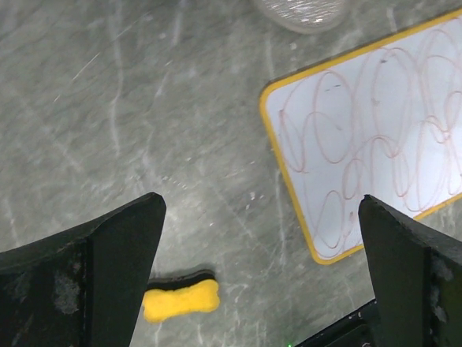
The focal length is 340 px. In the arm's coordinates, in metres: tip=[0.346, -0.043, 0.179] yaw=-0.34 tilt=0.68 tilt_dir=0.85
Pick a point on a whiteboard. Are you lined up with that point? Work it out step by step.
Whiteboard: pixel (396, 121)
Spot straight below the gripper: (214, 131)
Gap right in the picture ≈ 0.189 m
Gap up in the picture ≈ 0.002 m
Picture right, in the arm's axes = (cos(yaw), sin(yaw)) = (cos(-0.34), sin(-0.34)) = (0.943, -0.333)
Picture up, in the arm's axes = (-sin(yaw), cos(yaw)) = (0.333, 0.943)
Move = gap right * picture right + gap up * picture up = 0.189 * (0.943, -0.333) + 0.002 * (0.333, 0.943) = (0.179, -0.061) m
Target = tip + move = (0.346, -0.043) + (0.179, -0.061) = (0.525, -0.104) m
Length of the move = sqrt(0.179^2 + (-0.061)^2) = 0.189 m
Lined up (within 0.02 m)? 0.189 >= 0.02, so no
